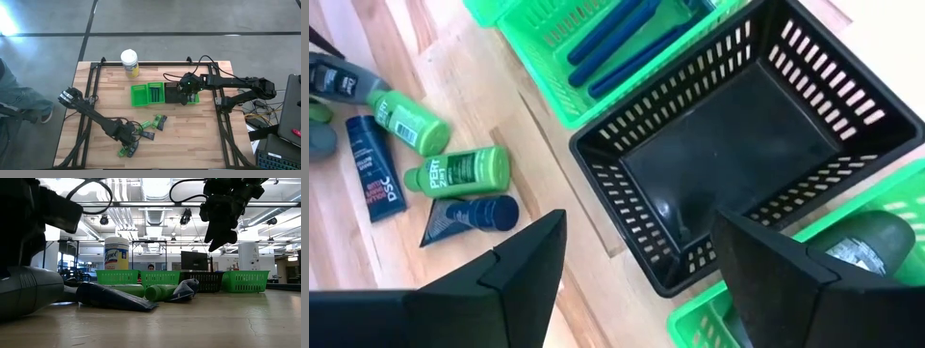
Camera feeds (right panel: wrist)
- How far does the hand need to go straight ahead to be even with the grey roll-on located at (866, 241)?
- 5.0 centimetres
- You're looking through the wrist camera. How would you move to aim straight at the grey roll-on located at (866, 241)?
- right by 12.7 centimetres, down by 3.9 centimetres
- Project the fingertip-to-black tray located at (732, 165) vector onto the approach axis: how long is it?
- 11.1 centimetres
